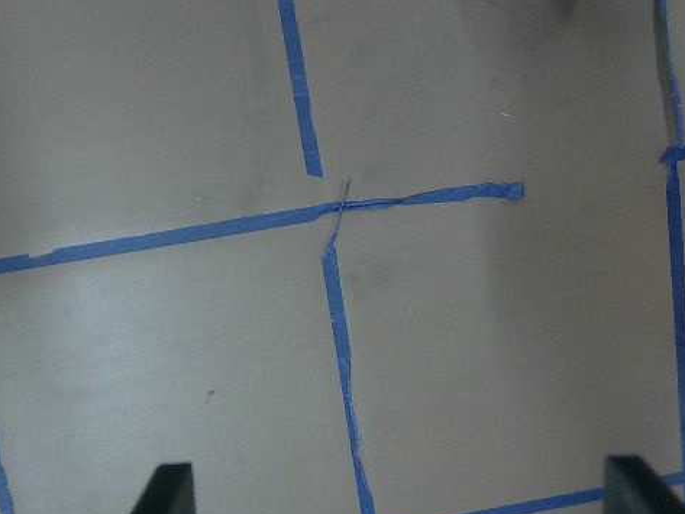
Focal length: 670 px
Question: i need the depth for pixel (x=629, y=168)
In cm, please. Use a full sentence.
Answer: From the lens, pixel (x=629, y=168) is about 44.7 cm away.

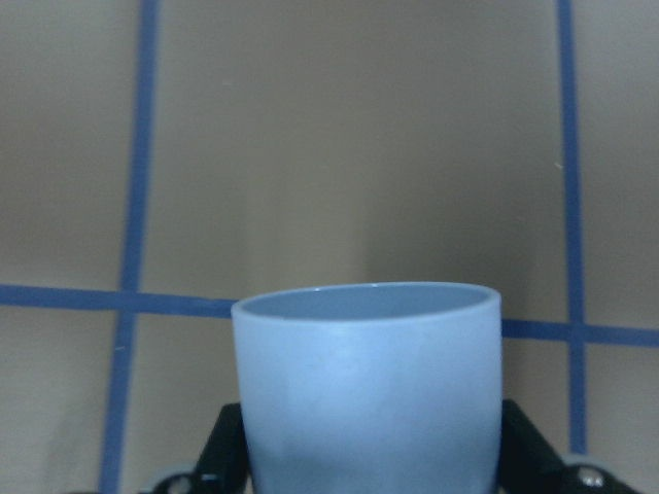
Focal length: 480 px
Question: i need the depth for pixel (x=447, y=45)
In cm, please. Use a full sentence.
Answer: From the lens, pixel (x=447, y=45) is about 26.2 cm away.

